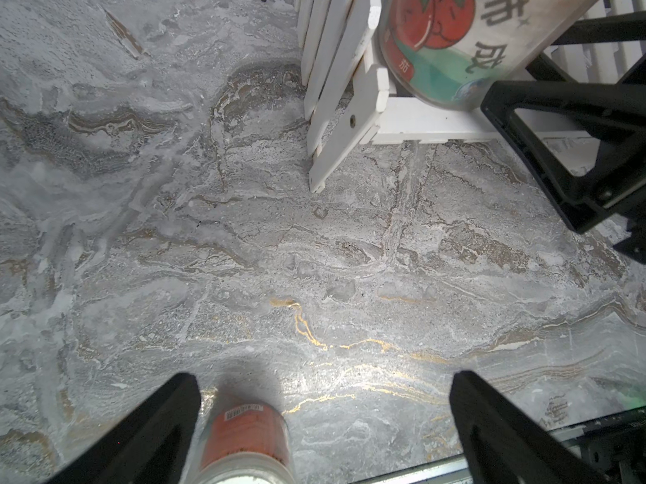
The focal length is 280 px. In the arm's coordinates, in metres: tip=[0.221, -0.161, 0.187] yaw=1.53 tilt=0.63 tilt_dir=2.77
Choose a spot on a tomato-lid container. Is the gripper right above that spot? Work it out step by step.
Tomato-lid container: pixel (454, 45)
Where the gripper would land: (283, 311)
Error right in the image: about 0.064 m
Error up in the image: about 0.137 m
Image right, in the arm's axes = (cos(yaw), sin(yaw)) = (cos(1.53), sin(1.53)) = (0.041, 0.999)
Image up, in the arm's axes = (-sin(yaw), cos(yaw)) = (-0.999, 0.041)
Move = error right * image right + error up * image up = 0.064 * (0.041, 0.999) + 0.137 * (-0.999, 0.041) = (-0.134, 0.070) m
New position = tip + move = (0.221, -0.161) + (-0.134, 0.070) = (0.087, -0.091) m
Length of the move = sqrt((-0.134)^2 + 0.070^2) = 0.151 m
Lined up (within 0.02 m)? 0.151 >= 0.02, so no
